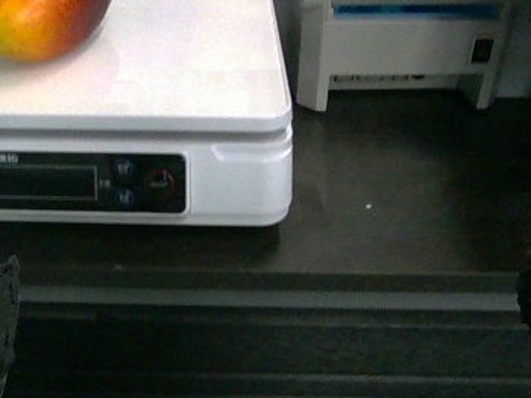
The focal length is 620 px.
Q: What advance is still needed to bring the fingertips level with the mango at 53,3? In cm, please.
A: approximately 29.7 cm
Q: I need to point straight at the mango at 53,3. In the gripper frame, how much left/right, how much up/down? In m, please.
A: left 0.108 m and down 0.047 m
